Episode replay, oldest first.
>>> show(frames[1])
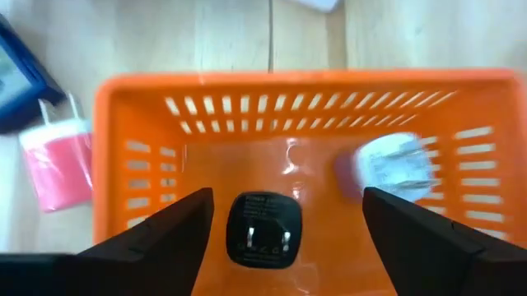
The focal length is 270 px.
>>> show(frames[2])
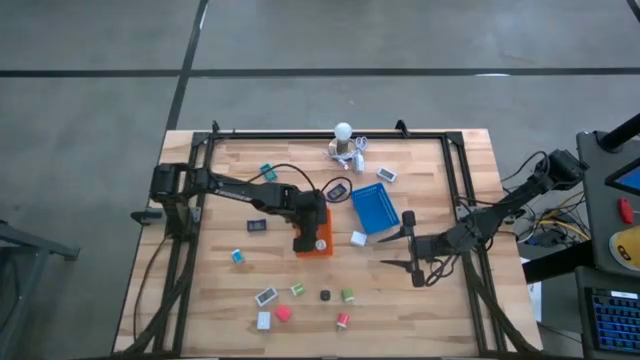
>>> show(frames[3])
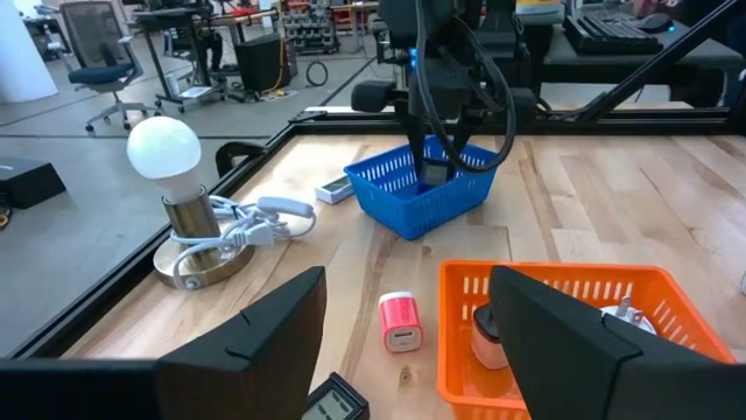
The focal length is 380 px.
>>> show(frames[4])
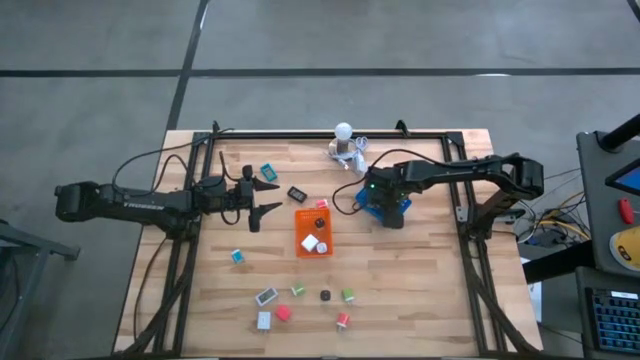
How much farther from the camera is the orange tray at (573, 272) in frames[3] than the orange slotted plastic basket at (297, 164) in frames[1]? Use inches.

4.7 in

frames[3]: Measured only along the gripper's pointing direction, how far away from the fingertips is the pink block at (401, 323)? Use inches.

5.1 in

